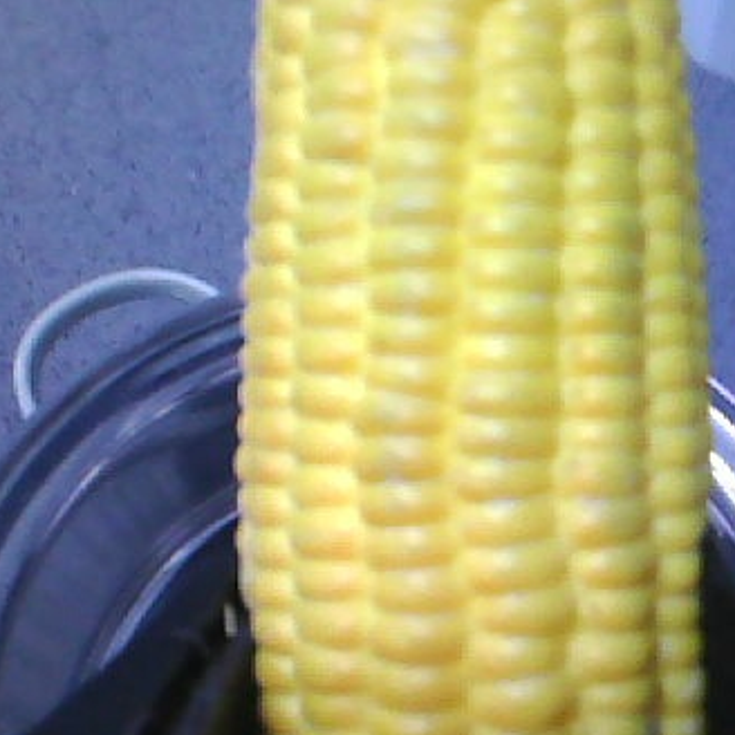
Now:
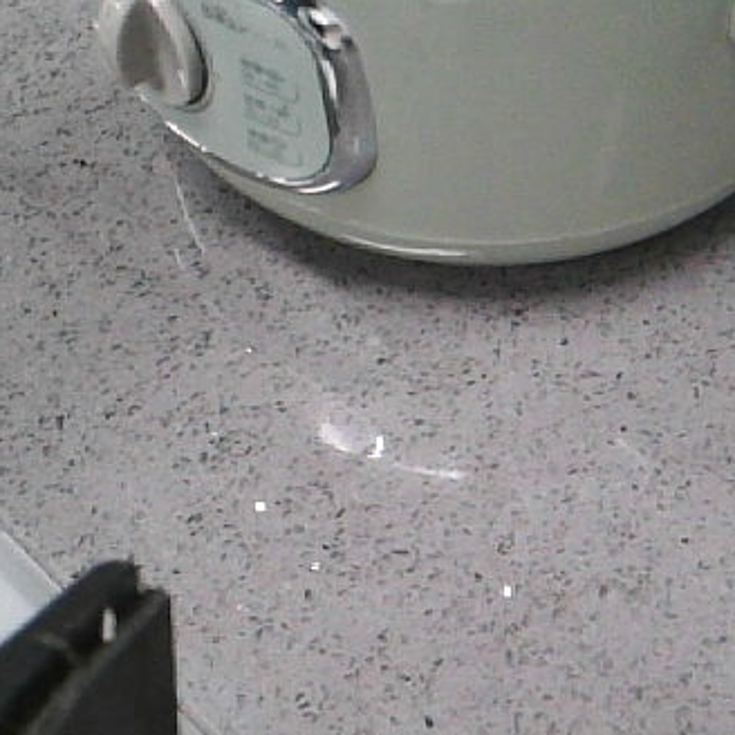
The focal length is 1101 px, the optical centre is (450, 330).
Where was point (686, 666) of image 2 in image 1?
out of view
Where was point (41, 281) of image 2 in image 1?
out of view
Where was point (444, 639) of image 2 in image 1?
out of view
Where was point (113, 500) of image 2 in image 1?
out of view
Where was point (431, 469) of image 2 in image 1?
out of view
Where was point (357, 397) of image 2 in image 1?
out of view
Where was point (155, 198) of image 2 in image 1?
out of view
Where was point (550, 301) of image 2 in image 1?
out of view
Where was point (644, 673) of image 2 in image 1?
out of view
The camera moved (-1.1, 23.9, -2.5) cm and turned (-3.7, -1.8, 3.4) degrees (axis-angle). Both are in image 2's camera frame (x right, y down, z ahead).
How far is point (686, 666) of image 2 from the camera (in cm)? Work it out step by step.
In image 1: out of view, so can't triangulate
Depth by eye ≈ 28.8 cm
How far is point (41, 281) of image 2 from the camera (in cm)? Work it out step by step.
In image 1: out of view, so can't triangulate
Depth by eye ≈ 35.5 cm
